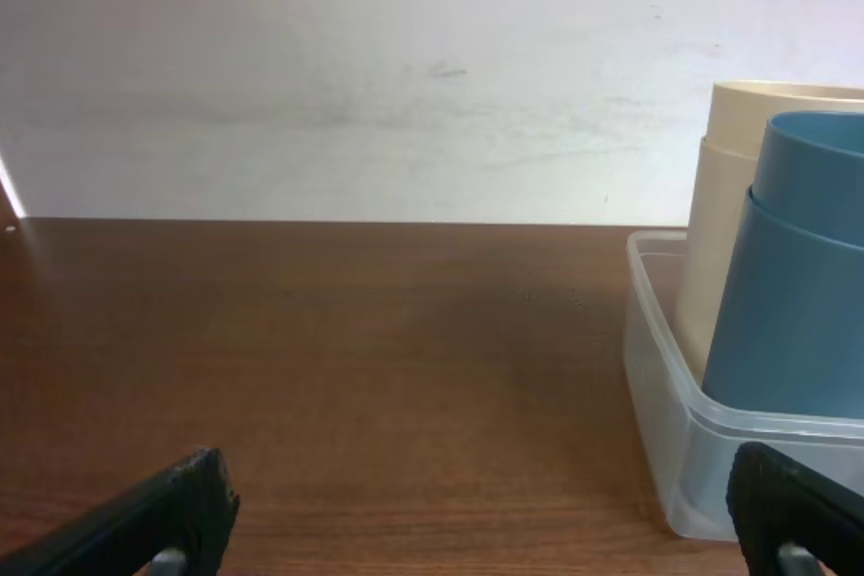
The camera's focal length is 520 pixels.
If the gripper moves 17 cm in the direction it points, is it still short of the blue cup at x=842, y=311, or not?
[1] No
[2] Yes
[1] No
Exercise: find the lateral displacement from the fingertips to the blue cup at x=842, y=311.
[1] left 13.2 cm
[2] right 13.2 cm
[2] right 13.2 cm
